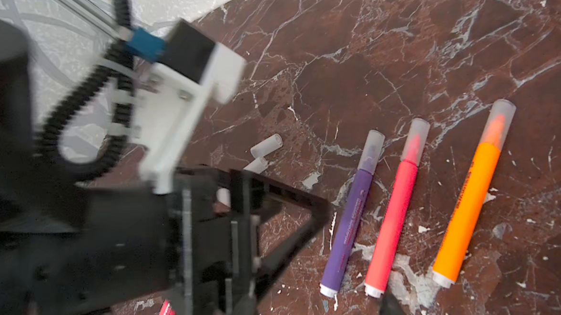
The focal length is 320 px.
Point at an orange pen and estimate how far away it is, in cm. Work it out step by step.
Pixel: (446, 267)
Opposite edges: (440, 285), (505, 100)
Size in the image = √((505 - 440)² + (285 - 100)²) = 196 px
Physical size ≈ 13.5 cm
Distance = focal length · physical size / size in the image = 320 · 13.5 / 196 = 22.0 cm
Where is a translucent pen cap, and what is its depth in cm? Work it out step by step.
Pixel: (370, 156)
Opposite edges: (366, 171), (378, 131)
Size in the image = √((378 - 366)² + (171 - 131)²) = 42 px
Physical size ≈ 3.6 cm
Distance = focal length · physical size / size in the image = 320 · 3.6 / 42 = 27.4 cm
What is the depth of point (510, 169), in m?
0.231
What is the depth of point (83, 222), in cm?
14.3
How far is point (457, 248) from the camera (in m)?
0.216
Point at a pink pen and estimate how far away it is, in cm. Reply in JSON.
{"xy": [386, 245], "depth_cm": 24.3}
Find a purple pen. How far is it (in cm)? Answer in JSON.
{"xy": [341, 243], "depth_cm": 26.6}
